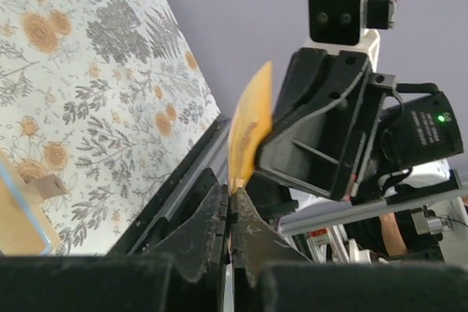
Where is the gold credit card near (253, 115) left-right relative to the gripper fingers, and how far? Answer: 0.5 inches to the right
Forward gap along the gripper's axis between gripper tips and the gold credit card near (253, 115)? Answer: 2.1 inches
